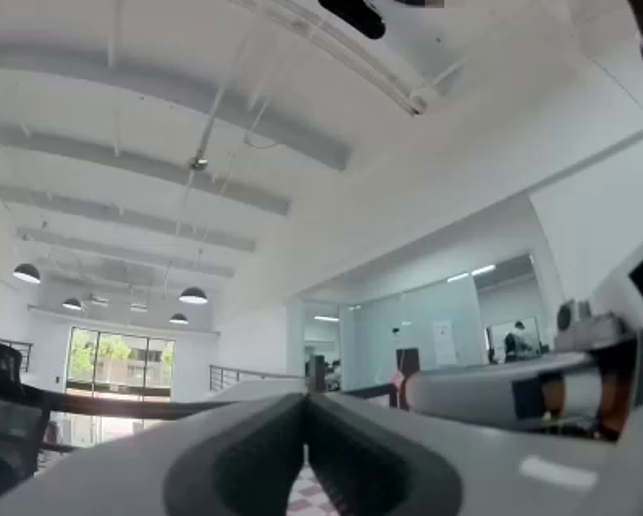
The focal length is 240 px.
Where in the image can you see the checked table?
(309, 513)

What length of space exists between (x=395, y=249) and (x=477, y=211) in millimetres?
855

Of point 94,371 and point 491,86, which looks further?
point 94,371

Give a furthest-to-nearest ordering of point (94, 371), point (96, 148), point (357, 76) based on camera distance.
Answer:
point (94, 371) > point (96, 148) > point (357, 76)

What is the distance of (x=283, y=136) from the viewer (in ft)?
8.536

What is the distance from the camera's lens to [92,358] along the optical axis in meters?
4.679

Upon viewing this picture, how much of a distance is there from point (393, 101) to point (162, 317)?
7200mm

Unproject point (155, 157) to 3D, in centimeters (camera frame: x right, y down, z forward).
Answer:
(-228.0, -145.2, 286.4)

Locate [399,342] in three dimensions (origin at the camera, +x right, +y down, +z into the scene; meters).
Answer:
(1.416, 1.481, 4.145)

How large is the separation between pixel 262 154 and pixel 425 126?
2032 mm

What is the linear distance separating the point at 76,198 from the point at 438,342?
6721 mm

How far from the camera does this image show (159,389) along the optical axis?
214.90 inches

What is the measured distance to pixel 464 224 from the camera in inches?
78.19

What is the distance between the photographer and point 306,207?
3797mm

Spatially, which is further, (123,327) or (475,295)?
(123,327)

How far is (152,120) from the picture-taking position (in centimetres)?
232.5

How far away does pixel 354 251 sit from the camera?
283.7 centimetres

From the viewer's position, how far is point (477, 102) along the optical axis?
1810 mm
